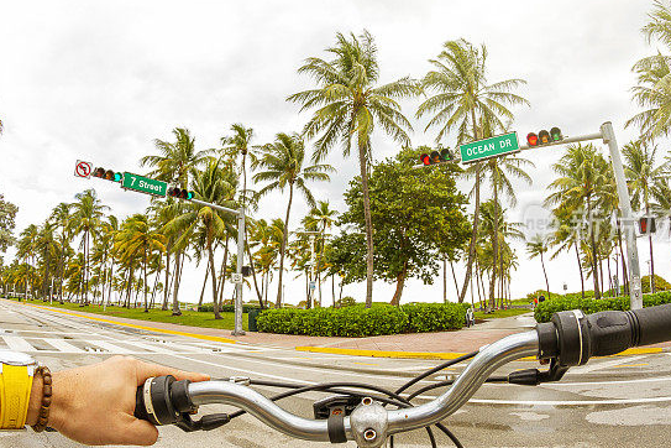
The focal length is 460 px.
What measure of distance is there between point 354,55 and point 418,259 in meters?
14.3

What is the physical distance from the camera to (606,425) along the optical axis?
5170 mm

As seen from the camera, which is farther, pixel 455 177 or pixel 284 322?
pixel 455 177

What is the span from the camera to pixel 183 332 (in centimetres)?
2229

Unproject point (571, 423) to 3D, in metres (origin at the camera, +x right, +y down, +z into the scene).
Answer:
(2.60, 2.22, 5.28)

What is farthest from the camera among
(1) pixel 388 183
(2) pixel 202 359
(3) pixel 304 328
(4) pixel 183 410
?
(1) pixel 388 183

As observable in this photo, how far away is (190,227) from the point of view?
32264mm

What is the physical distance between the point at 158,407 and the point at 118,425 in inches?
5.5

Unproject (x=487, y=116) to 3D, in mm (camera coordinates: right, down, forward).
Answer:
(8609, -6162, 26902)

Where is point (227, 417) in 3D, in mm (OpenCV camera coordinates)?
(-305, 540, 1256)

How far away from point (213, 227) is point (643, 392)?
2850 cm

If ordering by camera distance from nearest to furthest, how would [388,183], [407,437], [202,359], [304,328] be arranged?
[407,437] < [202,359] < [304,328] < [388,183]

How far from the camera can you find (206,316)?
39523 mm

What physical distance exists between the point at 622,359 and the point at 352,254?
21867 mm

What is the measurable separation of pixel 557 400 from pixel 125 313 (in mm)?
42284

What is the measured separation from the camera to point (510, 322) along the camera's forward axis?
106ft

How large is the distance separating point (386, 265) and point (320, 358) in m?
18.5

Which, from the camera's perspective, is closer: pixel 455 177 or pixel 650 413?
pixel 650 413

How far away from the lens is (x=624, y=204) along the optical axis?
12450mm

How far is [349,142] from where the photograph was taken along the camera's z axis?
23961 mm

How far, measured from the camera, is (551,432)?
196 inches

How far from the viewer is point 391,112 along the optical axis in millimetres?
23907

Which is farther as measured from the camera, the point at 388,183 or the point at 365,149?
the point at 388,183
